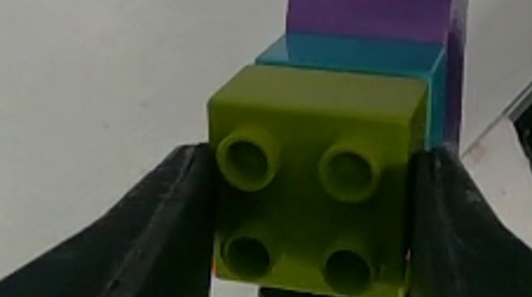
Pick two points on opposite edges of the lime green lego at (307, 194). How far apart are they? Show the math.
Physical span ≈ 3.4 cm
Opposite edges: (296, 289), (323, 71)
Span in pixels = √((323 − 296)² + (289 − 71)²) = 220 px
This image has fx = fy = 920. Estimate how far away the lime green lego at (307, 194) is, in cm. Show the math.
Depth = focal length × physical span ÷ span in pixels = 920 × 3.4 ÷ 220 = 14.2 cm
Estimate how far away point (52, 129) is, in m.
0.335
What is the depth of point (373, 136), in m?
0.134
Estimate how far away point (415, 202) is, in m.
0.126
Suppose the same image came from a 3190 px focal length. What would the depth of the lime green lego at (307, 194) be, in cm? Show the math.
Depth = focal length × physical span ÷ span in pixels = 3190 × 3.4 ÷ 220 = 49.3 cm
